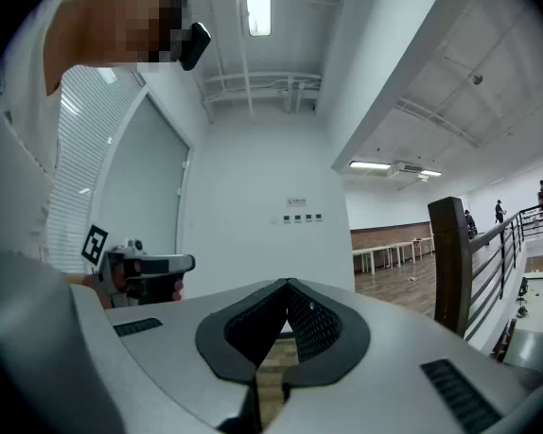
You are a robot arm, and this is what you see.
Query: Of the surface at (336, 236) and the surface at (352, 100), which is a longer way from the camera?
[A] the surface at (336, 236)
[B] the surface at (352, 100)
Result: A
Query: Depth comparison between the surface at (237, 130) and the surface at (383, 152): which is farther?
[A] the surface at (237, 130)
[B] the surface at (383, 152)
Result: B
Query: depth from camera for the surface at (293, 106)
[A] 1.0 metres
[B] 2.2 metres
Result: B
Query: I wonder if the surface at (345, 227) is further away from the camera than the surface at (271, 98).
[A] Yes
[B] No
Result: B
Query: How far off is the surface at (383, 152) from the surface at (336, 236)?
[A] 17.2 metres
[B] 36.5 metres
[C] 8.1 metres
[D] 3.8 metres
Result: D
